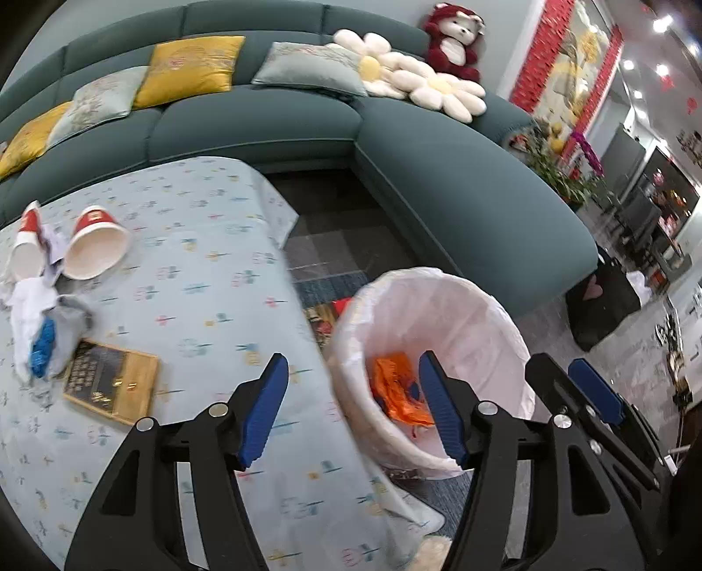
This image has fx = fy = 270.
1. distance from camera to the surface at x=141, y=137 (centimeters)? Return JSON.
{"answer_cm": 52.9}
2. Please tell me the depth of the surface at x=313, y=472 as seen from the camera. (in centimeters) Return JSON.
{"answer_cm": 14.3}
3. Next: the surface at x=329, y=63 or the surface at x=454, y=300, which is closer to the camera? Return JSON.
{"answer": "surface at x=454, y=300"}
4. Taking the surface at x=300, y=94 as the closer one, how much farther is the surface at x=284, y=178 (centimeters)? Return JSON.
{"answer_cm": 36.3}
